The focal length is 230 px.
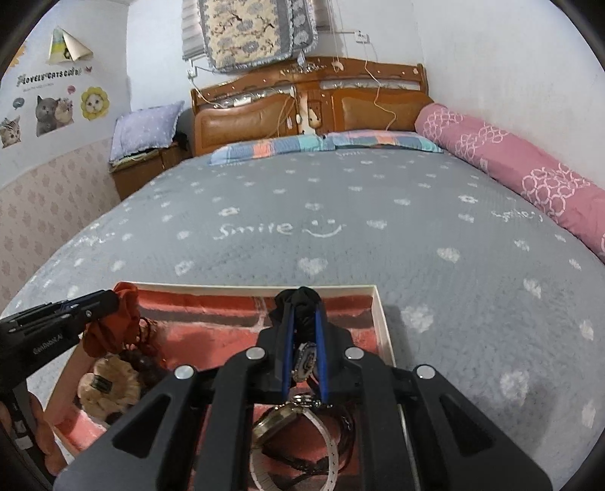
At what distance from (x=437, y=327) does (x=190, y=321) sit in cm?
27.1

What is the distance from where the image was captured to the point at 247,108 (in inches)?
54.95

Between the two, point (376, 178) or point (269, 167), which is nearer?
point (376, 178)

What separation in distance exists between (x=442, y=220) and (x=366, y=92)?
4.536 feet

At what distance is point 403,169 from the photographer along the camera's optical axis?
73.7 centimetres

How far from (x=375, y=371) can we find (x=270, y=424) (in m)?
0.09

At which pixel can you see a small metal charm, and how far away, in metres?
(304, 361), 0.105 metres

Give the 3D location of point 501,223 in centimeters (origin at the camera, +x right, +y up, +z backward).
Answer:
(41.6, 5.1, -35.7)

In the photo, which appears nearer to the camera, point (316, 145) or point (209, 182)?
point (209, 182)

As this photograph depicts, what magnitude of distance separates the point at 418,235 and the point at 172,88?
210.4 cm

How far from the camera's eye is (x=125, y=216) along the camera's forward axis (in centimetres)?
61.5

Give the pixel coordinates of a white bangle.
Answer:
(329, 449)

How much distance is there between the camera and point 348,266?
0.31 metres

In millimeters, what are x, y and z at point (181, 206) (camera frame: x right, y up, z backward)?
(-362, 123, -616)

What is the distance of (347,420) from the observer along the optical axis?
13.4cm

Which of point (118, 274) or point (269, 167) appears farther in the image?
point (269, 167)

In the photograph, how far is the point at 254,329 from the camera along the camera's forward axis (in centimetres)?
22.7

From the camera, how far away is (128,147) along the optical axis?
127.6 cm

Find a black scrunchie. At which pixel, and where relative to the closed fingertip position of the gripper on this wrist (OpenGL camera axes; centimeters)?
(298, 302), offset (-0.4, 0.8, 0.8)

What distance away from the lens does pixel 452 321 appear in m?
0.20
